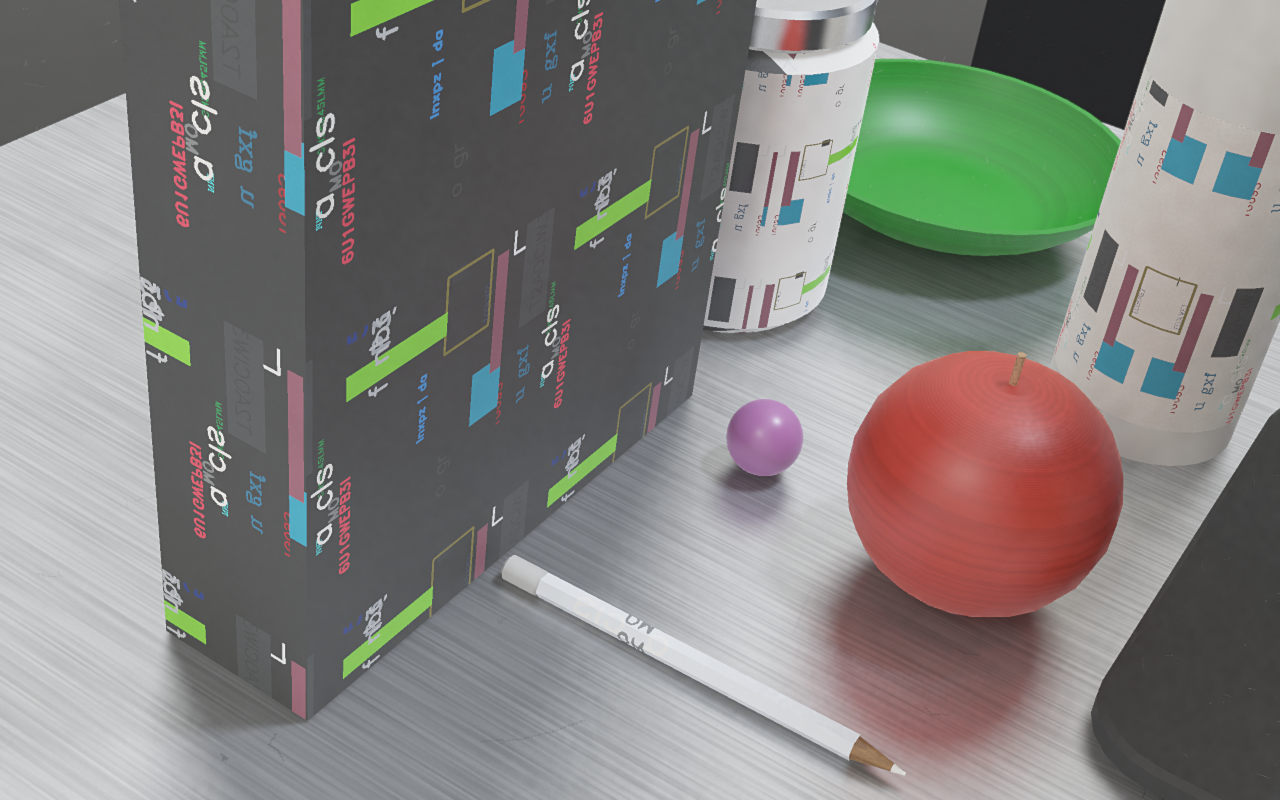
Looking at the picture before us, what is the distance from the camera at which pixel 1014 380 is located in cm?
48.6

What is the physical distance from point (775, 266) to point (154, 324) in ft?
0.852

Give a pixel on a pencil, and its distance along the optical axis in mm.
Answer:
[695, 664], 479 mm

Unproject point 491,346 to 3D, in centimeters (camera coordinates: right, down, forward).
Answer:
(-4.0, -1.4, 45.4)

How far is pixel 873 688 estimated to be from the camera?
48.9 cm

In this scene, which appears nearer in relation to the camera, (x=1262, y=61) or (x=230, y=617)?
(x=230, y=617)

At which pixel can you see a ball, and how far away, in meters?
[764,437], 0.545 meters

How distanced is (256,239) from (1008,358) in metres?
0.234

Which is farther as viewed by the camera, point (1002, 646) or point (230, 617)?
point (1002, 646)

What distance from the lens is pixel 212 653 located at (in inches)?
18.33

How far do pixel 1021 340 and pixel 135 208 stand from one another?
367 mm

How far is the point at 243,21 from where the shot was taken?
13.51 inches

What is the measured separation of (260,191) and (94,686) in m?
0.166

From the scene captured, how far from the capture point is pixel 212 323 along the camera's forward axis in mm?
396

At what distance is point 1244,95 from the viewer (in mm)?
511

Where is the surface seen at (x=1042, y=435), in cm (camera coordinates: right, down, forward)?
(11.3, 1.0, 47.5)

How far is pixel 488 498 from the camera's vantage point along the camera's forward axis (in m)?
0.490

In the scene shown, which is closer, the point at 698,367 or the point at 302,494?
the point at 302,494

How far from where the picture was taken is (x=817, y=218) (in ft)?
1.981
